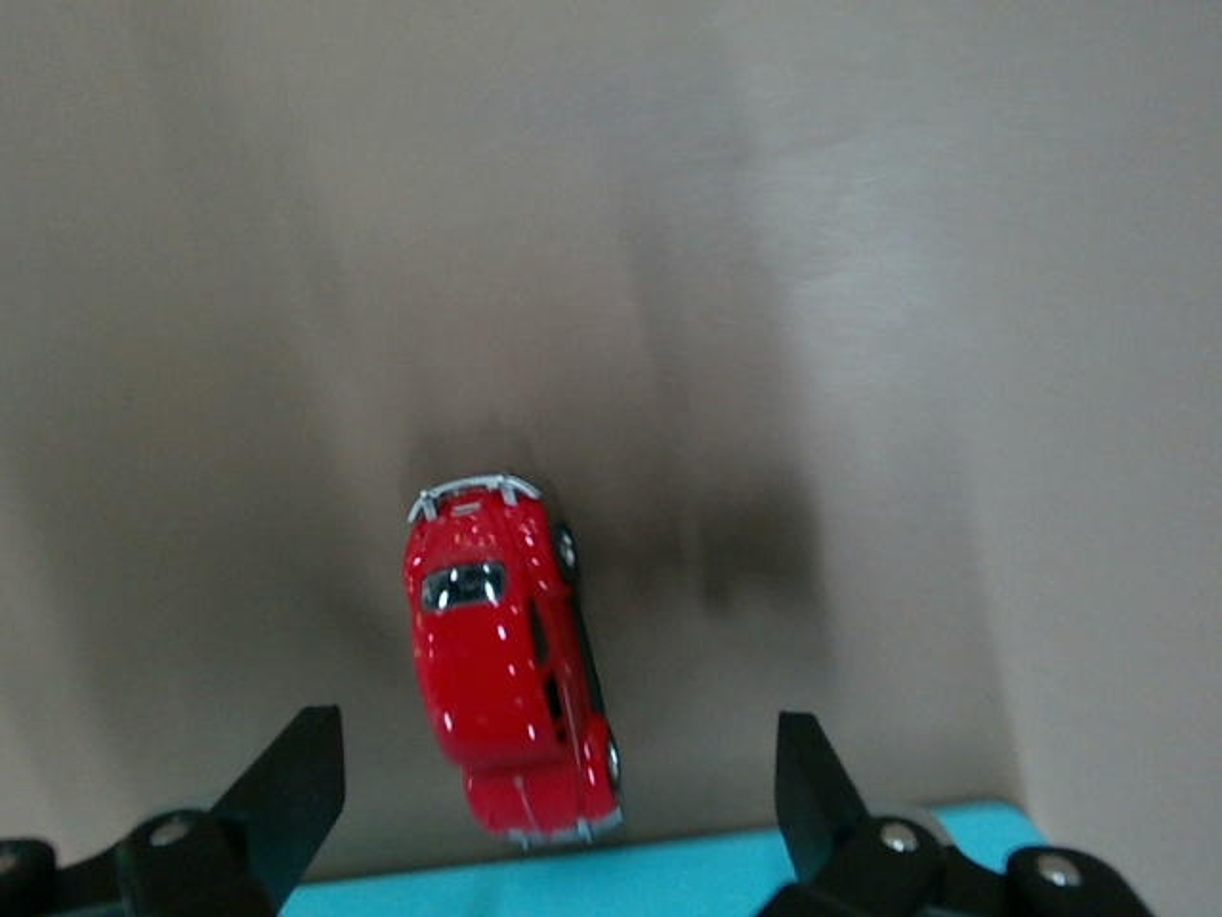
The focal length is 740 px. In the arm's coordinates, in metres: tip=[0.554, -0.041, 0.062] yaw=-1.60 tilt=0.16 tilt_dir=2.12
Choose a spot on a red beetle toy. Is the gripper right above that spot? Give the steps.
Red beetle toy: pixel (508, 660)
Spot straight below the gripper: (593, 653)
Error right in the image ≈ -0.016 m
Error up in the image ≈ 0.009 m
Image right, in the arm's axes = (cos(yaw), sin(yaw)) = (cos(-1.60), sin(-1.60)) = (-0.029, -1.000)
Image up, in the arm's axes = (-sin(yaw), cos(yaw)) = (1.000, -0.029)
Move = error right × image right + error up × image up = -0.016 × (-0.029, -1.000) + 0.009 × (1.000, -0.029) = (0.009, 0.016) m
Goal = tip + move = (0.554, -0.041) + (0.009, 0.016) = (0.563, -0.025) m
Length of the move = √(0.009² + 0.016²) = 0.018 m
Lined up (within 0.02 m)? 0.018 < 0.02, so yes
